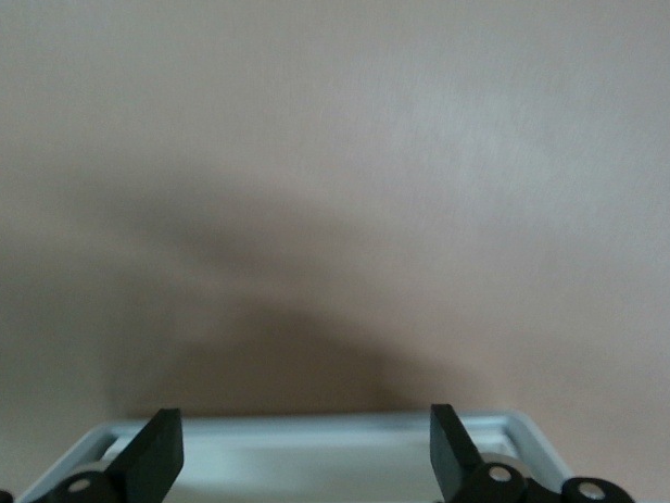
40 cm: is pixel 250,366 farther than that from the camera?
no
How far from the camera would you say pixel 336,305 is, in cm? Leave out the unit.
26.9
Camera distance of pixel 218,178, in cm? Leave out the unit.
25.7
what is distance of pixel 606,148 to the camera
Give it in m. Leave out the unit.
0.241
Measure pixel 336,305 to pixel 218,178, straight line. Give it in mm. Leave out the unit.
107
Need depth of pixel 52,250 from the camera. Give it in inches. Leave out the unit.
10.6
